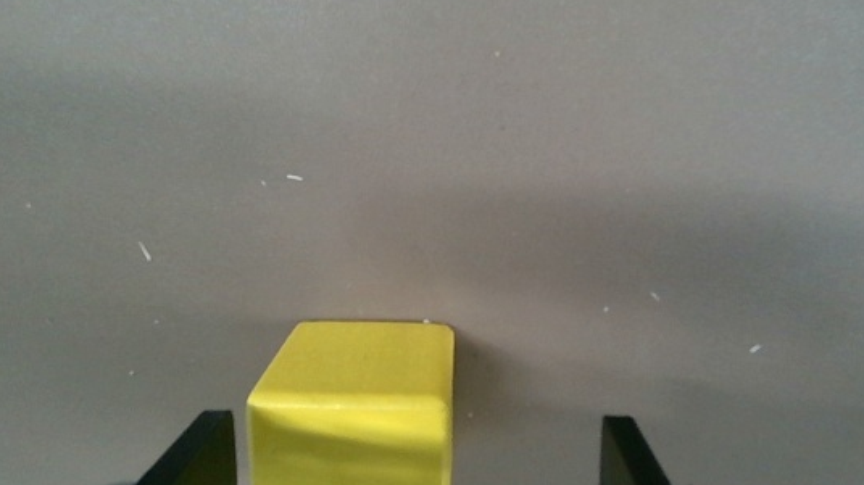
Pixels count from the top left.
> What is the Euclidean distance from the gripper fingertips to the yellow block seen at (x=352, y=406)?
Estimated at 24 mm.
